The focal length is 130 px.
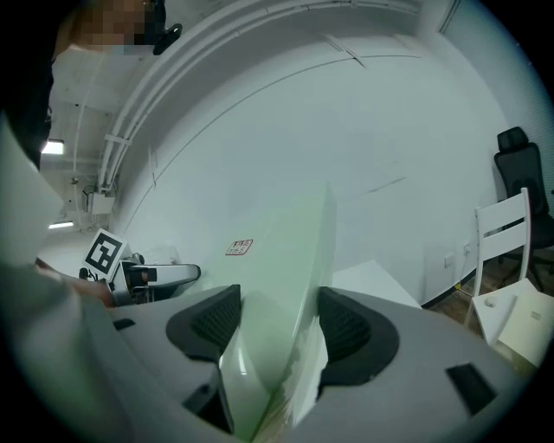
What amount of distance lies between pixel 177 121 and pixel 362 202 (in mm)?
2006

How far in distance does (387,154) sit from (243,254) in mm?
965

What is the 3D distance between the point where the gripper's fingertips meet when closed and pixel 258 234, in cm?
5.9

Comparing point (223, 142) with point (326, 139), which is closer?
point (326, 139)

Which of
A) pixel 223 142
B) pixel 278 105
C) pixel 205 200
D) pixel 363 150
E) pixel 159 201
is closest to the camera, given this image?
pixel 363 150

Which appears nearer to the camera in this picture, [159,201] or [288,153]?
[288,153]

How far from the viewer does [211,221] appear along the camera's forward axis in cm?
101.7

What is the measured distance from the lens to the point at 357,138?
66.1 cm

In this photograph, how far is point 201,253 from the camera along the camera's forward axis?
1095 mm

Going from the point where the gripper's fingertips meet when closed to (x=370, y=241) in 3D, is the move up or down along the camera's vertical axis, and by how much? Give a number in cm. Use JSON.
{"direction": "down", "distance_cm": 7.1}

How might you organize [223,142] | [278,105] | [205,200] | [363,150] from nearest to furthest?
[363,150]
[278,105]
[223,142]
[205,200]

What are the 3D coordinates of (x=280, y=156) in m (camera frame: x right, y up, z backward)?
(0.014, 0.430, -0.809)

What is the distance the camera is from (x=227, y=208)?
3.149ft

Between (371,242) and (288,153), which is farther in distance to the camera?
(288,153)

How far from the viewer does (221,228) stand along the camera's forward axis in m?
0.996

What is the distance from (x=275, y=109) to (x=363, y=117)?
60.9 centimetres

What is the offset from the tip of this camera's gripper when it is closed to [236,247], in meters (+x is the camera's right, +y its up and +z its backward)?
(-0.044, 0.022, -0.046)

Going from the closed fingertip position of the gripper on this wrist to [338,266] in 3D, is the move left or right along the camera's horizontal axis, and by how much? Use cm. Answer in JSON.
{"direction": "right", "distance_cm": 38.8}

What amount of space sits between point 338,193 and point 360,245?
13.63 inches

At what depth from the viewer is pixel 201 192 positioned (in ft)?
3.353

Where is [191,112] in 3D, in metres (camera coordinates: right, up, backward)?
(-0.934, 1.178, -1.005)

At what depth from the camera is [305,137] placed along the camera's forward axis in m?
0.751

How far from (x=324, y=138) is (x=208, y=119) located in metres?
1.050

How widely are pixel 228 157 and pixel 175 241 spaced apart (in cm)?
107.6

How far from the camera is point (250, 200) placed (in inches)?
35.40

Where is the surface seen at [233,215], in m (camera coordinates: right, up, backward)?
(-0.341, 0.042, -0.952)

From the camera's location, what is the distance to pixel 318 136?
72.7 centimetres
